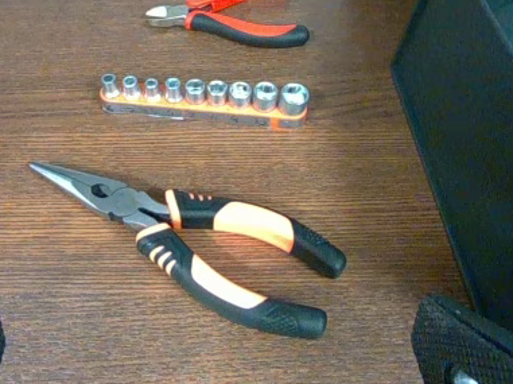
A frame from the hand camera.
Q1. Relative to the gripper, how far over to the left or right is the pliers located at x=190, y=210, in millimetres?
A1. left 9

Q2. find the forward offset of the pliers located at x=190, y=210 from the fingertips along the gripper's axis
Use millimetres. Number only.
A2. 109

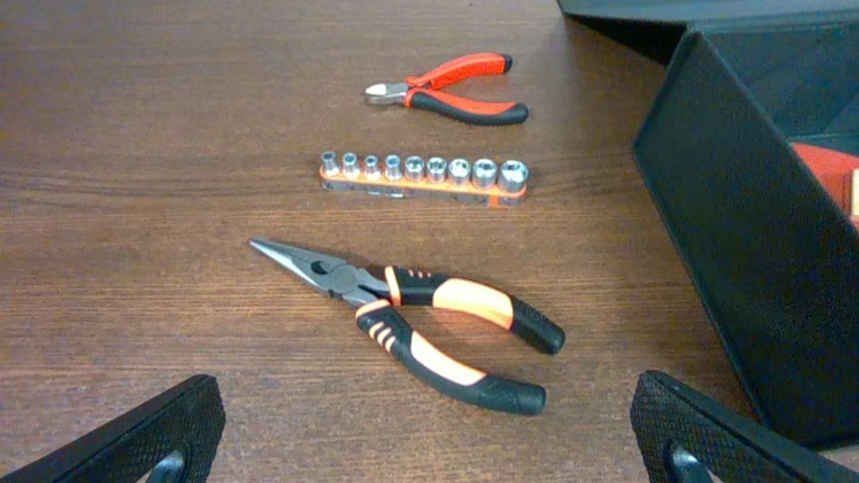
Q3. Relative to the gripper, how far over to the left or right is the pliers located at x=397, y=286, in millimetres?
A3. left 15

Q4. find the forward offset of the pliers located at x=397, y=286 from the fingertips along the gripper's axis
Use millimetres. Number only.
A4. 109

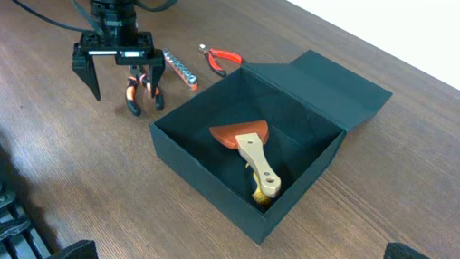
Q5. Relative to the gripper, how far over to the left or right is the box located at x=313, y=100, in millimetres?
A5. right 111

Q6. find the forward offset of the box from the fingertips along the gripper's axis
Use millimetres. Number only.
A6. 375

